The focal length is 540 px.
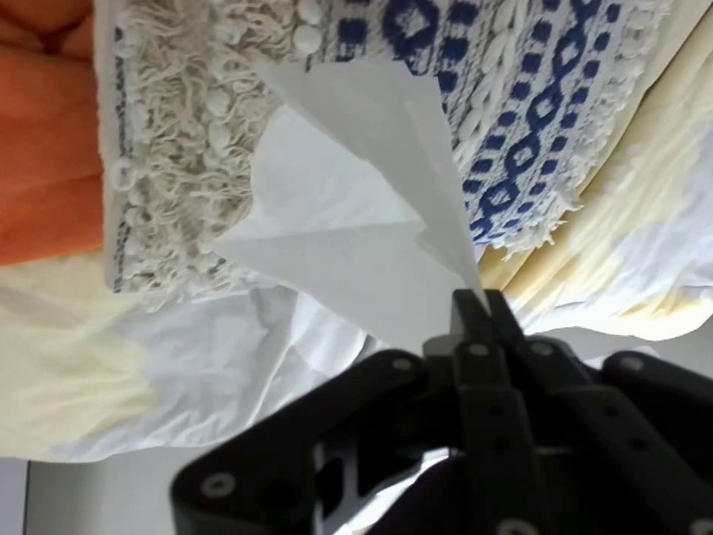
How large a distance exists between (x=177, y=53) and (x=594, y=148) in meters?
0.389

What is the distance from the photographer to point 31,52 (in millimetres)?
336

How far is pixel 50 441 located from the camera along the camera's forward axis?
563 millimetres

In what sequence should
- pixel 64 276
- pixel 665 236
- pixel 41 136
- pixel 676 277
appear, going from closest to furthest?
pixel 41 136 → pixel 64 276 → pixel 665 236 → pixel 676 277

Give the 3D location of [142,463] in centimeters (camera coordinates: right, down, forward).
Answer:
(-40.7, 37.4, 105.6)

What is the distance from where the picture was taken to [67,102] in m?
0.358

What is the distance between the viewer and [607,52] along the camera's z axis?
443mm

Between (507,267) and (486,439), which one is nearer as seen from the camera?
(486,439)

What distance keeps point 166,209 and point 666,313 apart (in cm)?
85.2

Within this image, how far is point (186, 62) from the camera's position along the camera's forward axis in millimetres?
299

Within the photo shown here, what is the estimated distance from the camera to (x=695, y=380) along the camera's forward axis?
0.111 meters

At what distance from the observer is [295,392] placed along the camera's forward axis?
0.651m

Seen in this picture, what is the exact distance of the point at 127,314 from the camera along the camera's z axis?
0.512 m

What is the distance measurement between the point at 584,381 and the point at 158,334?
0.494 meters

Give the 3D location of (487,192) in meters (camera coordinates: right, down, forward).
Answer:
(0.113, -0.064, 0.465)

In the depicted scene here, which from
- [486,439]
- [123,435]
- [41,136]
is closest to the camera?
[486,439]

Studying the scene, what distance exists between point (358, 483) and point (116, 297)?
1.426 ft

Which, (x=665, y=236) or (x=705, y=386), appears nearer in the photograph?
(x=705, y=386)

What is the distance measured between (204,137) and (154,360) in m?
0.308

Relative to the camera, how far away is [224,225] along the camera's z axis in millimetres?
356

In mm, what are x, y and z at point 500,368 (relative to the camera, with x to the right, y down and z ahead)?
(32, 22, 120)

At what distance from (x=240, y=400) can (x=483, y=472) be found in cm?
58.4

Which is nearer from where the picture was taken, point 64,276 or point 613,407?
point 613,407
